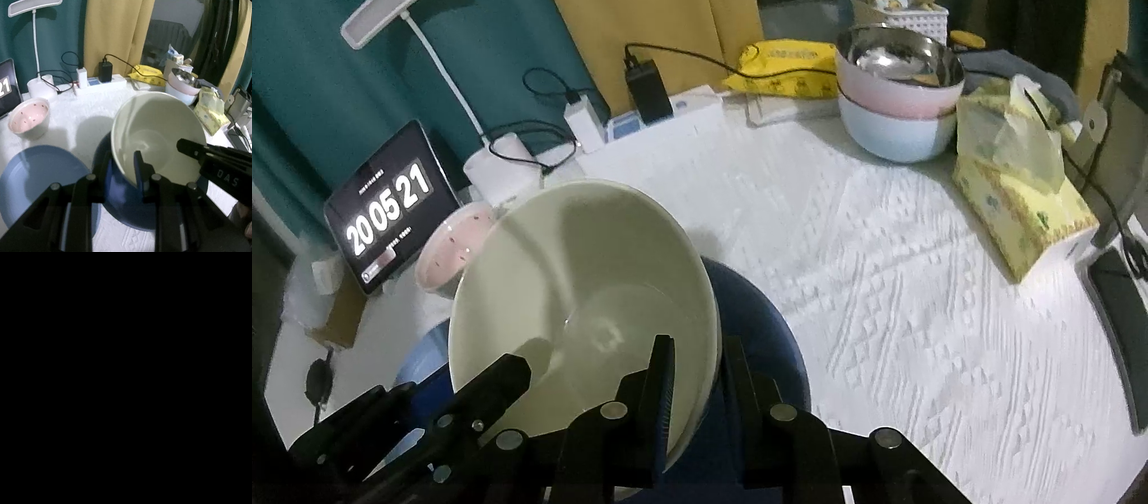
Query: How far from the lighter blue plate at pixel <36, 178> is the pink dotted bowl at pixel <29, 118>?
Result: From the pink dotted bowl at pixel <29, 118> to the lighter blue plate at pixel <36, 178> it is 6.8 inches.
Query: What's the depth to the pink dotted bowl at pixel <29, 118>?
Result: From the lens, the pink dotted bowl at pixel <29, 118> is about 9.4 inches away.
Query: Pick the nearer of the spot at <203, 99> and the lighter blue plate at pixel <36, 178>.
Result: Of the spot at <203, 99> and the lighter blue plate at pixel <36, 178>, the one in front from the camera's view is the lighter blue plate at pixel <36, 178>.
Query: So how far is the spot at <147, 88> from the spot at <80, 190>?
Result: The distance separating the spot at <147, 88> and the spot at <80, 190> is roughly 16.1 inches.
